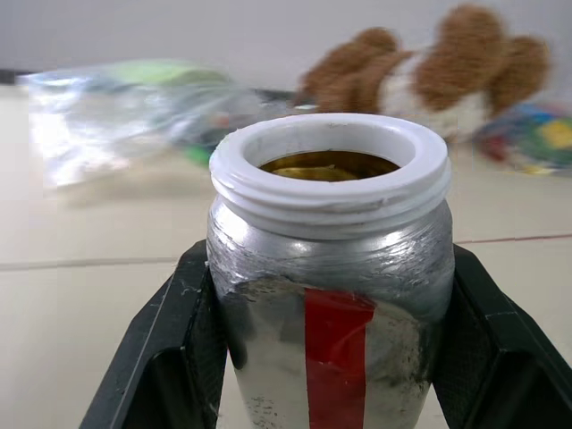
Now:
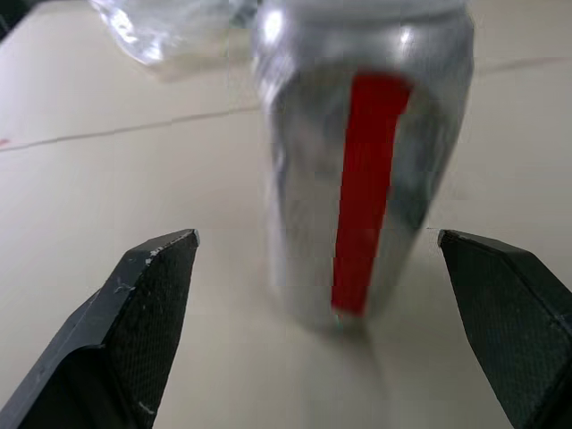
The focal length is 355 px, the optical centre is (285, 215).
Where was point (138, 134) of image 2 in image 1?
[26, 274]
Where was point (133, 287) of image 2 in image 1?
on the gripper
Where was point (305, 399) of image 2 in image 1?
out of view
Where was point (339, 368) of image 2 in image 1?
out of view
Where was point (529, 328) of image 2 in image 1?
on the gripper
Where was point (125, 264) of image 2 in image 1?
on the gripper
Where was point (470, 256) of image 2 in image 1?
on the gripper
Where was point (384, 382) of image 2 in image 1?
out of view
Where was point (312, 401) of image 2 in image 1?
out of view
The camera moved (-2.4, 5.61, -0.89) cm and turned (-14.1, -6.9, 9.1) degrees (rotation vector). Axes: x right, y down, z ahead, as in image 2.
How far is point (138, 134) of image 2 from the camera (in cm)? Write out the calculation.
Match in image 1: (26, 274)
Lens distortion: small
Corrected for the turn = (26, 274) rotated by (14.1, 6.9, -9.1) degrees = (96, 219)
Disparity in y = 219 - 134 = 85 px
Pixels from centre = 219 - 215 = 4 px
Depth = (focal length * move down - pixels from centre * move ahead) / disparity = (355 * 5.61 - 4 * (-0.89)) / 85 = (1991.55 - (-3.56)) / 85 = 1995.11 / 85 = 23.5 cm
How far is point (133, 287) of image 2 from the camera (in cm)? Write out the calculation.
Match in image 1: it moves with the camera, so can't triangulate
Depth: about 6.4 cm
